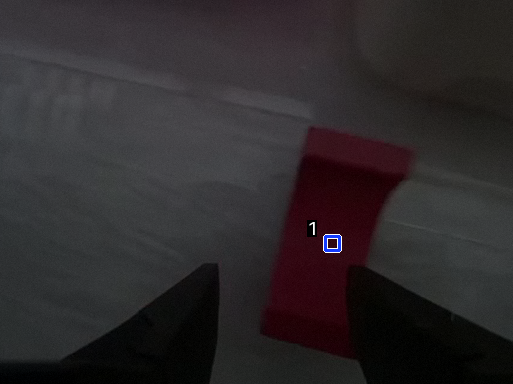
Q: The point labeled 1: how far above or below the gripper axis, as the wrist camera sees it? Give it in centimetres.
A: up by 0.5 cm
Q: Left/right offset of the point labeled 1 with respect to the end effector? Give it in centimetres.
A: right by 1.5 cm
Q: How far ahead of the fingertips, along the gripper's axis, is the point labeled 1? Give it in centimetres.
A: 1.4 cm
